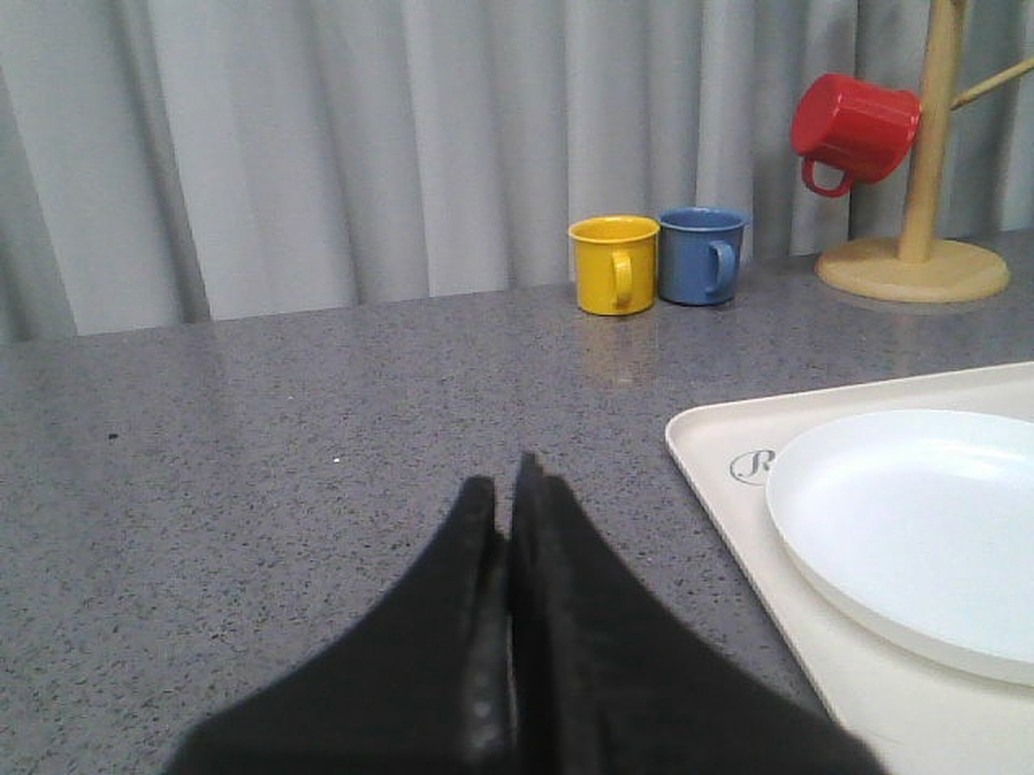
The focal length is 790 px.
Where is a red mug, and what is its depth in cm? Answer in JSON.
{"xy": [857, 125], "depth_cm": 61.3}
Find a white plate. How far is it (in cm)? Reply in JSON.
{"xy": [902, 509], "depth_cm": 39.4}
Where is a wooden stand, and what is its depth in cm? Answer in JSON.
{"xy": [913, 267], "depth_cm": 69.3}
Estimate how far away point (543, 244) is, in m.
0.758
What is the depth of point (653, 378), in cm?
55.9
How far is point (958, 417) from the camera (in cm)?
43.5
